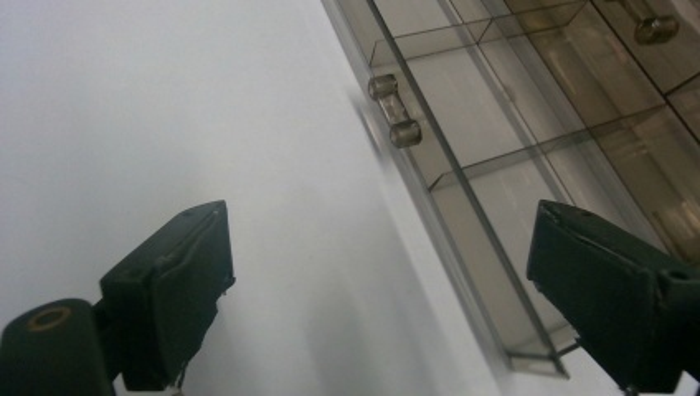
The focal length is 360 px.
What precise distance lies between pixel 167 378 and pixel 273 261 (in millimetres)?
79

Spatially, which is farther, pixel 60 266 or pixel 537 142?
pixel 537 142

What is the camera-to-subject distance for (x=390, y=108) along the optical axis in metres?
0.158

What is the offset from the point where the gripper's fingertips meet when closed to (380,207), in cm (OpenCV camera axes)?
(0.5, -0.2, 4.6)

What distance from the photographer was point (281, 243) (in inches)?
5.77

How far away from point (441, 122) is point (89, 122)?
0.159 m

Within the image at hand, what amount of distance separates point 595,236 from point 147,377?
0.091 meters

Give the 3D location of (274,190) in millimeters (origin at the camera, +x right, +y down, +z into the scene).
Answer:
(-32, -3, 154)

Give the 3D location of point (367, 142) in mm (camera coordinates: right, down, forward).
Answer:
(8, -26, 169)

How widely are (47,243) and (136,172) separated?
0.131ft

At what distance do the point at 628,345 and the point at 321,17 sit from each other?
18.9 cm

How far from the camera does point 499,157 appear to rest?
0.170 meters

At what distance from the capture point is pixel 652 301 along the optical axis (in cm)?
6.0

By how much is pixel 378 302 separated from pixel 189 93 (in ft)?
0.412

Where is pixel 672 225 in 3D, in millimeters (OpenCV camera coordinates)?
(152, 13, 168)

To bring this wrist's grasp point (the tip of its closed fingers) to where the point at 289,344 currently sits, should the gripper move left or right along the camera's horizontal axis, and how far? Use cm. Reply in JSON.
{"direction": "left", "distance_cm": 3.1}

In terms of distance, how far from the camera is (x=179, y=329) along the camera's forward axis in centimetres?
6.8

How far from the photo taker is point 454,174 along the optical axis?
0.138 metres

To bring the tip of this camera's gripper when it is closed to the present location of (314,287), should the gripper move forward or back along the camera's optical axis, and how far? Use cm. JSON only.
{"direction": "forward", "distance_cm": 3.0}

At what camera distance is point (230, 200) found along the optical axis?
0.490 feet

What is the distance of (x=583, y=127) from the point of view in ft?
0.615

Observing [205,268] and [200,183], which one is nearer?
[205,268]

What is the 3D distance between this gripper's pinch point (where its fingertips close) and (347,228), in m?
0.042

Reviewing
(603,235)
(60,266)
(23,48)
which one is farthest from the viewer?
(23,48)

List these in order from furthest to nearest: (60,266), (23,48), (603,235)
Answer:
(23,48)
(60,266)
(603,235)

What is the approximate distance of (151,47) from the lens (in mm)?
169
